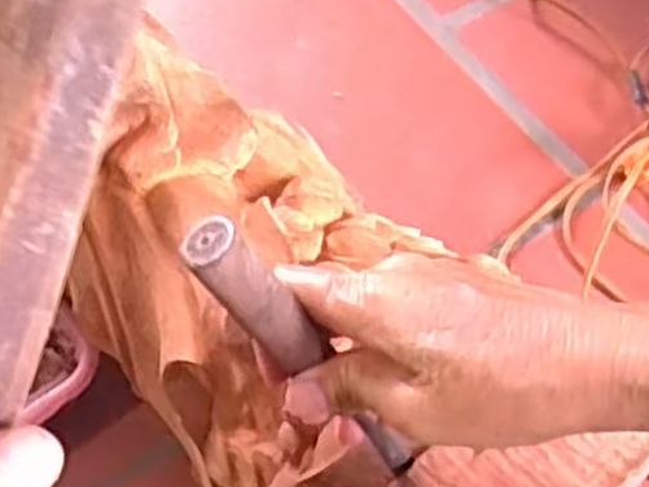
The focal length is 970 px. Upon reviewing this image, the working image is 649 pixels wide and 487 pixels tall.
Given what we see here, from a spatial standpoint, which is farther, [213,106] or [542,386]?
[213,106]

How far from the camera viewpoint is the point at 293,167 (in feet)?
1.909

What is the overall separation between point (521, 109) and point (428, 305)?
602mm

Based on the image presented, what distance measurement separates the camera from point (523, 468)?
42.5 centimetres

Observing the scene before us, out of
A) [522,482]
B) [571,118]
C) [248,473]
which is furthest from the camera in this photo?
[571,118]

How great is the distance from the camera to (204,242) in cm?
31.5

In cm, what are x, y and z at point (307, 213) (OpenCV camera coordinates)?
(-1.0, -1.7, 54.2)

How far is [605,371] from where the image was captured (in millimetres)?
296

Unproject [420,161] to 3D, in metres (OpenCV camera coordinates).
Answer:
(0.085, -0.073, 0.870)

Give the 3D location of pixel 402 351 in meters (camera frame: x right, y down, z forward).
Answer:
(0.025, 0.035, 0.319)

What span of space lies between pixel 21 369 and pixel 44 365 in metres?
0.491

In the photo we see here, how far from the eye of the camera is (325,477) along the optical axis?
447mm

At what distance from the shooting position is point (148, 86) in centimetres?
53.8

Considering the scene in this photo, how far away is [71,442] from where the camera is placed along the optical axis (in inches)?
28.48

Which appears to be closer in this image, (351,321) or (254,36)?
(351,321)

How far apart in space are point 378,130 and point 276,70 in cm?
11.7

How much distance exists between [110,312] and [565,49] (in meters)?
0.546

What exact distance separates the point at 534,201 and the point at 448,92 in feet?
0.462

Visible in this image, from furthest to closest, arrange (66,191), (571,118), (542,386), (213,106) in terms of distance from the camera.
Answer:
(571,118), (213,106), (542,386), (66,191)

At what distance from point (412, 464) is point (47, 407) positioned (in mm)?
330

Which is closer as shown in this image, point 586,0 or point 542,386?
point 542,386

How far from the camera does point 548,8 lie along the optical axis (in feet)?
3.114

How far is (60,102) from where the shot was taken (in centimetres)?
21.4
